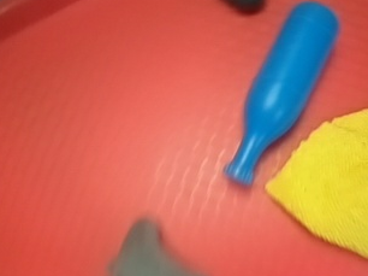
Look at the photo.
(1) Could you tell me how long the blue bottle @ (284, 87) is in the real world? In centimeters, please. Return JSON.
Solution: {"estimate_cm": 11.8}
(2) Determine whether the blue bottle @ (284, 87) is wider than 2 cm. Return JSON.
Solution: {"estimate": true}
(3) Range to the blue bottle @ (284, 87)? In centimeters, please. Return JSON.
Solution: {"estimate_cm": 22.8}
